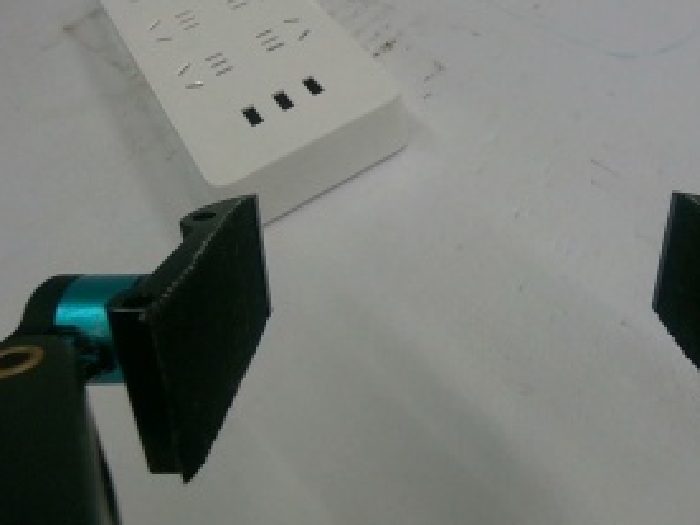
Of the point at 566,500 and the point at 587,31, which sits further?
the point at 587,31

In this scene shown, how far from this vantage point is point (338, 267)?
0.217 m

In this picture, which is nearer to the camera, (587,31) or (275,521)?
(275,521)

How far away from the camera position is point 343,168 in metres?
0.231

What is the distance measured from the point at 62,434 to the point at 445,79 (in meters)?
0.242

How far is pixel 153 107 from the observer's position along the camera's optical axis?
0.952ft

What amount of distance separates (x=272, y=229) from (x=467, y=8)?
16.7 cm

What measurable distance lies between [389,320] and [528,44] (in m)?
0.166

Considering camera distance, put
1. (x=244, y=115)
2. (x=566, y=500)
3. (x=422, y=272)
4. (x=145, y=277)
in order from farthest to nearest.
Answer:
(x=244, y=115)
(x=422, y=272)
(x=566, y=500)
(x=145, y=277)

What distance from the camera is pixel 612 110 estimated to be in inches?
9.23

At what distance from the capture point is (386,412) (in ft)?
0.599

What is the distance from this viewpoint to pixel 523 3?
28.7cm

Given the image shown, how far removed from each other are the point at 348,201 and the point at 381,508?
4.75 inches

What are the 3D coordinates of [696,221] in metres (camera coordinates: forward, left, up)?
(0.090, -0.061, 0.007)

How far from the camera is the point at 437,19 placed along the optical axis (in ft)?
0.957

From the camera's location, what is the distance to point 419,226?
8.67 inches

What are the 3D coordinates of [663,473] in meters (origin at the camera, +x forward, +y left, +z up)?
(0.155, -0.094, -0.063)

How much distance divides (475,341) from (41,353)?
0.142 m

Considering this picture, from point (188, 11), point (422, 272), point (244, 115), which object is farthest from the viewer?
point (188, 11)

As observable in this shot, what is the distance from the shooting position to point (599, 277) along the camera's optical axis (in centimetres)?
19.3

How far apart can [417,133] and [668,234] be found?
0.525ft

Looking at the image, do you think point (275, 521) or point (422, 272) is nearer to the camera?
point (275, 521)

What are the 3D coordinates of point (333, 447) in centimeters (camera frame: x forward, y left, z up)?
(18.0, 0.5, -6.0)
